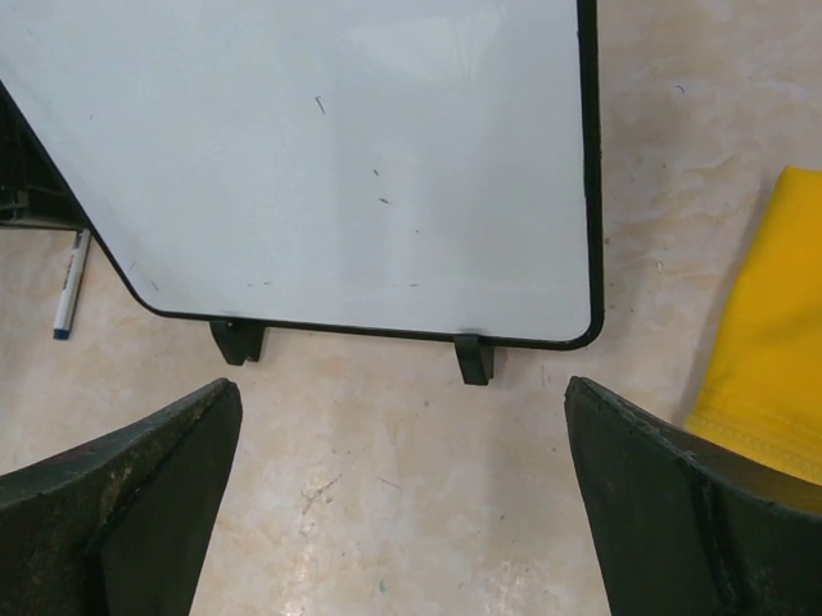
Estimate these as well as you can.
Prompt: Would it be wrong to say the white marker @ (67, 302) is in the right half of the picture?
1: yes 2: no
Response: 1

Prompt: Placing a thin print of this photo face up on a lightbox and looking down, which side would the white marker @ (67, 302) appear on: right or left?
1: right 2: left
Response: 2

